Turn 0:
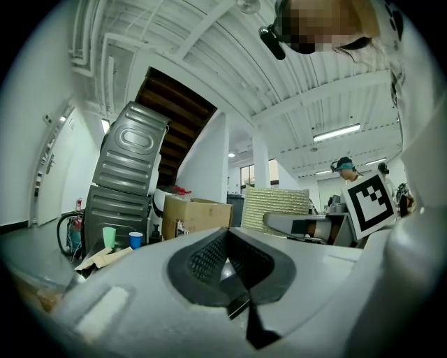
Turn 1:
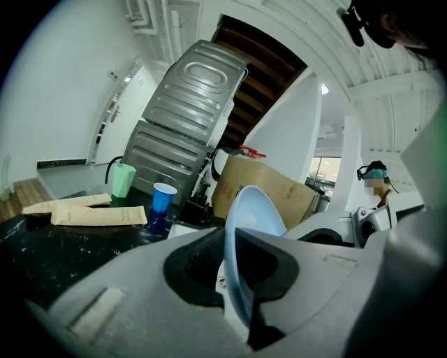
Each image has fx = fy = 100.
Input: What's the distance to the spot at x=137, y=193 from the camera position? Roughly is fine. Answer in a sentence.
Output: Along the camera's viewing axis, the spot at x=137, y=193 is 0.3 meters out.
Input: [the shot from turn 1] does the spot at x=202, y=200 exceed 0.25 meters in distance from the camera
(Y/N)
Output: Y
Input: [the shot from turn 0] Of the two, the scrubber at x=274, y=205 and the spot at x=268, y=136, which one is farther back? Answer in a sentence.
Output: From the camera's viewpoint, the farther of the scrubber at x=274, y=205 and the spot at x=268, y=136 is the spot at x=268, y=136.
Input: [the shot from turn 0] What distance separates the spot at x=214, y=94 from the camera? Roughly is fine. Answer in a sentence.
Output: The picture puts the spot at x=214, y=94 at a depth of 1.3 meters.
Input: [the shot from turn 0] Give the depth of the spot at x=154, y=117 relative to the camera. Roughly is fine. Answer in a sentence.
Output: Relative to the camera, the spot at x=154, y=117 sits at a depth of 0.9 meters.
